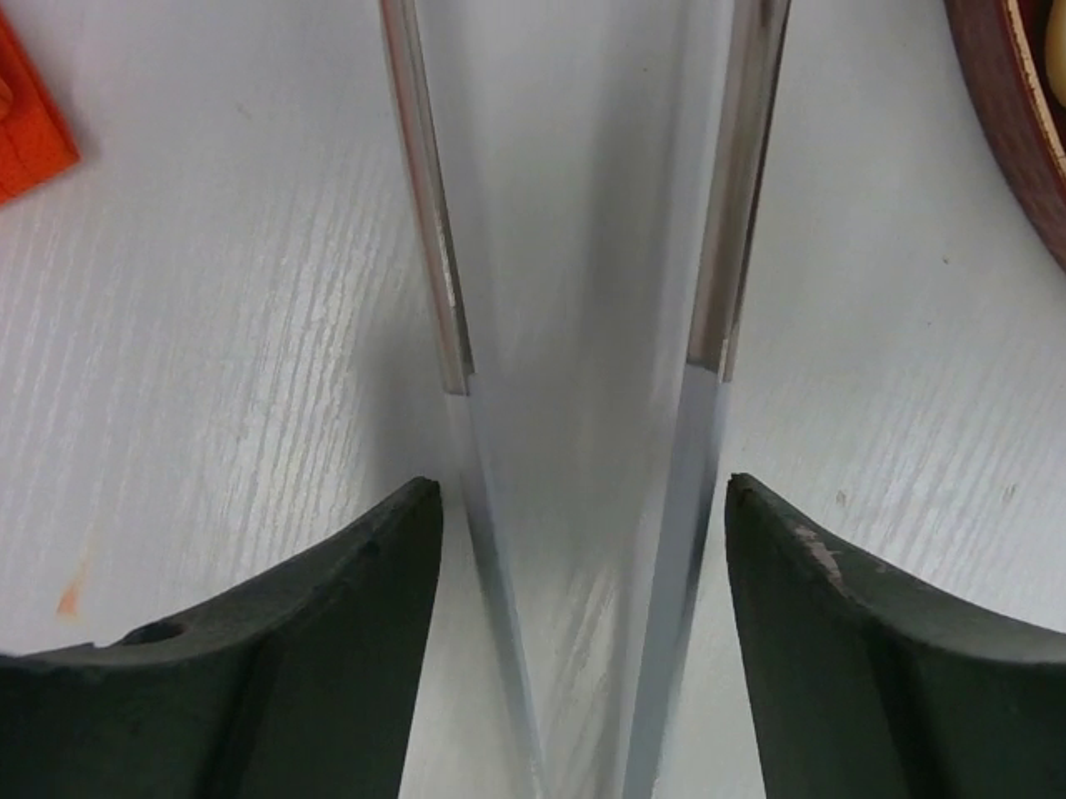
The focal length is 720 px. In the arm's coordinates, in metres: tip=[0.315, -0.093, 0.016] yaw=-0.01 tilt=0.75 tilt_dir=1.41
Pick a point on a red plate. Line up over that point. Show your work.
Red plate: at (1003, 75)
Where the gripper would land: (577, 483)
Offset right in the image: about 0.079 m
Offset up in the image: about 0.081 m
Image right, in the arm's axes = (cos(yaw), sin(yaw)) = (cos(-0.01), sin(-0.01)) = (1.000, -0.010)
Image up, in the arm's axes = (-sin(yaw), cos(yaw)) = (0.010, 1.000)
Move = offset right * image right + offset up * image up = 0.079 * (1.000, -0.010) + 0.081 * (0.010, 1.000) = (0.080, 0.080) m
New position = tip + move = (0.315, -0.093) + (0.080, 0.080) = (0.395, -0.013) m
Distance to move = sqrt(0.080^2 + 0.080^2) = 0.113 m
Lined up to begin with (within 0.02 m)? 0.113 >= 0.02, so no
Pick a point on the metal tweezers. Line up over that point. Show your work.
Metal tweezers: at (738, 208)
Where the gripper would land: (577, 483)
Offset right in the image: about 0.034 m
Offset up in the image: about 0.058 m
Image right, in the arm's axes = (cos(yaw), sin(yaw)) = (cos(-0.01), sin(-0.01)) = (1.000, -0.010)
Image up, in the arm's axes = (-sin(yaw), cos(yaw)) = (0.010, 1.000)
Move = offset right * image right + offset up * image up = 0.034 * (1.000, -0.010) + 0.058 * (0.010, 1.000) = (0.035, 0.058) m
New position = tip + move = (0.315, -0.093) + (0.035, 0.058) = (0.350, -0.035) m
Distance to move = sqrt(0.035^2 + 0.058^2) = 0.068 m
Lined up to begin with (within 0.02 m)? 0.068 >= 0.02, so no
